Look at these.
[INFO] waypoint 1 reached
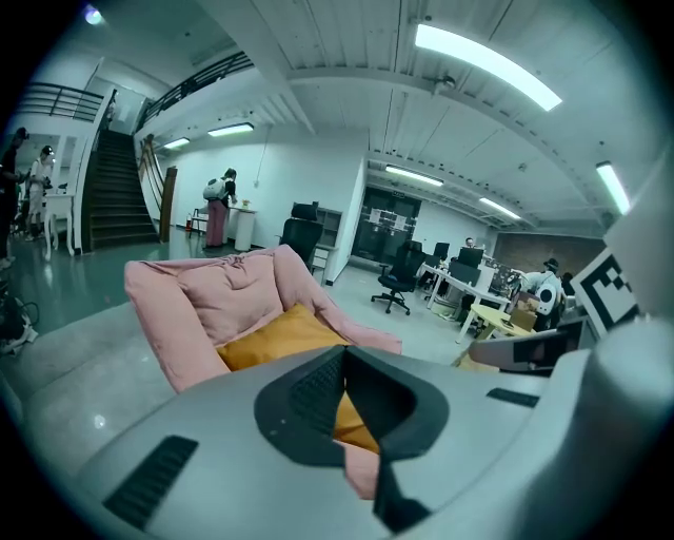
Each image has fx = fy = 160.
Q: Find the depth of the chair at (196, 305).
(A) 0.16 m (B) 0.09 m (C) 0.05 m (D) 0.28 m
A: (D)
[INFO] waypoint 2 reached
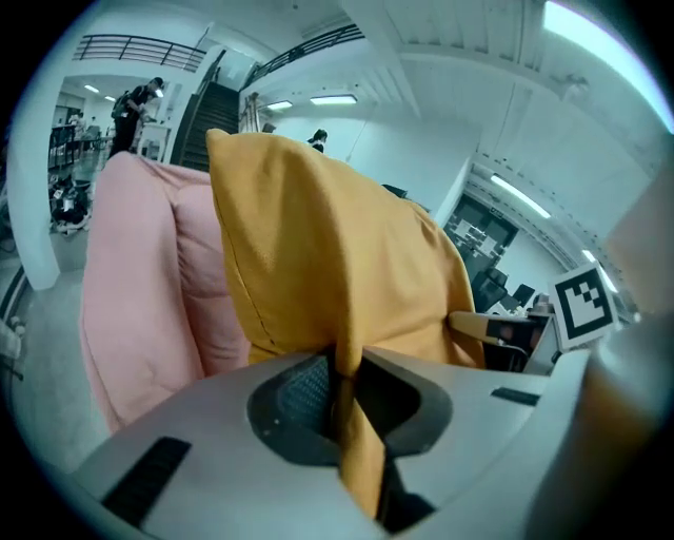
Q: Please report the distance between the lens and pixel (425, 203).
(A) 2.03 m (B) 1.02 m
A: (A)
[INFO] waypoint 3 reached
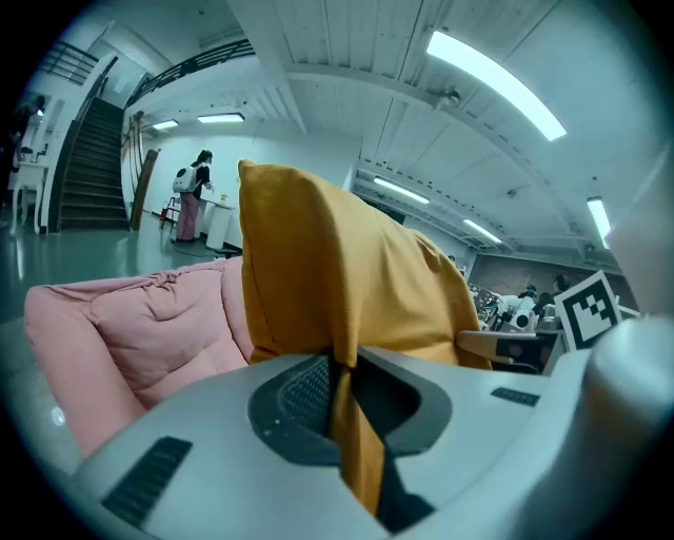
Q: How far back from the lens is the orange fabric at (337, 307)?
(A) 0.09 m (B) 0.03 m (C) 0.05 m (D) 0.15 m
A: (A)
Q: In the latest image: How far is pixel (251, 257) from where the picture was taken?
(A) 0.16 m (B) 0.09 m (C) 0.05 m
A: (B)
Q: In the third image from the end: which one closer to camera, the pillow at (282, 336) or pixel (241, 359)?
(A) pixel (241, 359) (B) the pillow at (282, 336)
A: (A)
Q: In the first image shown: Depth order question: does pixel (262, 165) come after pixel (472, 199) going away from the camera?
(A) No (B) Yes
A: (A)
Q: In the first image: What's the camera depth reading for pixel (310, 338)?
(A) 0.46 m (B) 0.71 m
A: (A)
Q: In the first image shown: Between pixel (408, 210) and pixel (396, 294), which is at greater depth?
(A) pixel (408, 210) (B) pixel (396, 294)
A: (A)
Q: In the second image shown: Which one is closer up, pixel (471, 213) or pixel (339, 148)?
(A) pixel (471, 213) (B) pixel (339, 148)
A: (B)
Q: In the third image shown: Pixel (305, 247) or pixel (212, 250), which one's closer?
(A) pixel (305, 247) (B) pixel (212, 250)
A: (A)
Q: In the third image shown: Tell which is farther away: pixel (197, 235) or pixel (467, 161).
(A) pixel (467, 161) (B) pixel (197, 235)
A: (B)
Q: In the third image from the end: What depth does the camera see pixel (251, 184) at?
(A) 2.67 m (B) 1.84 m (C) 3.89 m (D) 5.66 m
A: (A)
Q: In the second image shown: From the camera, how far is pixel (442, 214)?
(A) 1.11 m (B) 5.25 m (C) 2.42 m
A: (C)
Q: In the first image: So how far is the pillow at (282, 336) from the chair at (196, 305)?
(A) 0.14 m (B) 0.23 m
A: (B)
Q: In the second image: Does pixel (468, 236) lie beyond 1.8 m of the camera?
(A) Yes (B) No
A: (A)
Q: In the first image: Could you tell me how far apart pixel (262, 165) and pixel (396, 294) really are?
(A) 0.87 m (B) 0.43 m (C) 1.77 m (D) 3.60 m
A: (D)
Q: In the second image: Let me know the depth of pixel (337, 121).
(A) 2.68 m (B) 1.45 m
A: (A)
